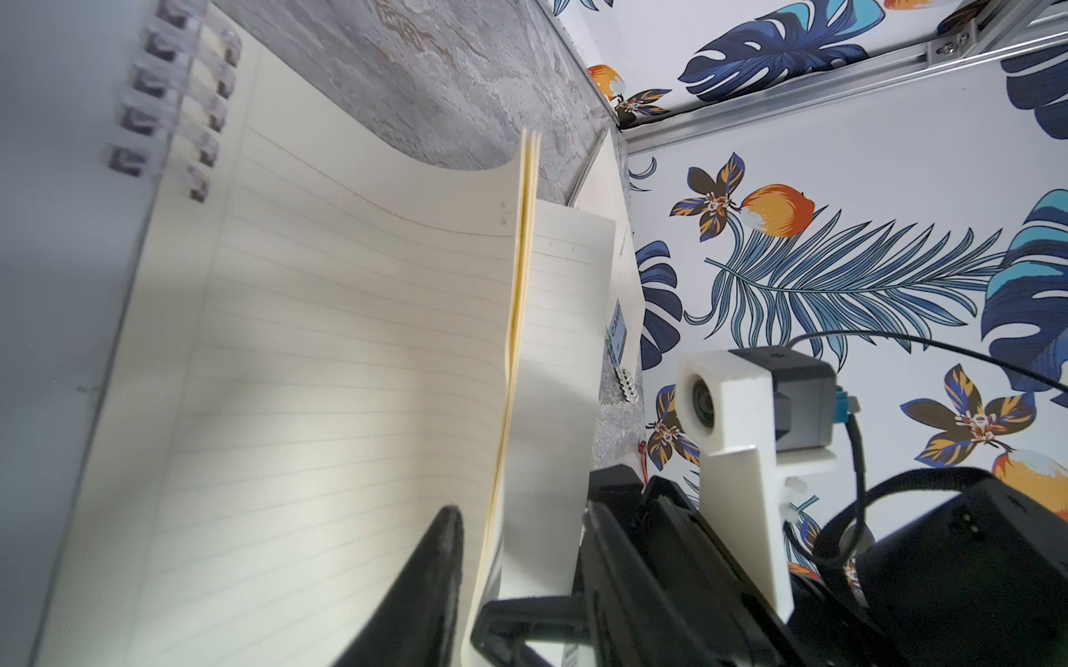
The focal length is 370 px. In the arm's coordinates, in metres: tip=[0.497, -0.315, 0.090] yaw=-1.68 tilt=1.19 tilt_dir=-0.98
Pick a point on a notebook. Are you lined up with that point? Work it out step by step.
Notebook: pixel (361, 339)
Going straight down, the gripper lands at: (336, 490)
Gap right in the image ≈ 0.004 m
Gap up in the image ≈ 0.049 m
Image right, in the arm's axes = (cos(yaw), sin(yaw)) = (cos(-1.68), sin(-1.68)) = (-0.109, -0.994)
Image up, in the arm's axes = (-sin(yaw), cos(yaw)) = (0.994, -0.109)
Move = gap right · image right + gap up · image up = 0.004 · (-0.109, -0.994) + 0.049 · (0.994, -0.109) = (0.048, -0.009) m
Target = tip + move = (0.497, -0.315) + (0.048, -0.009) = (0.545, -0.324) m
Distance to move = √(0.048² + (-0.009)²) = 0.049 m
Lined up (within 0.02 m)? 0.049 ≥ 0.02, so no
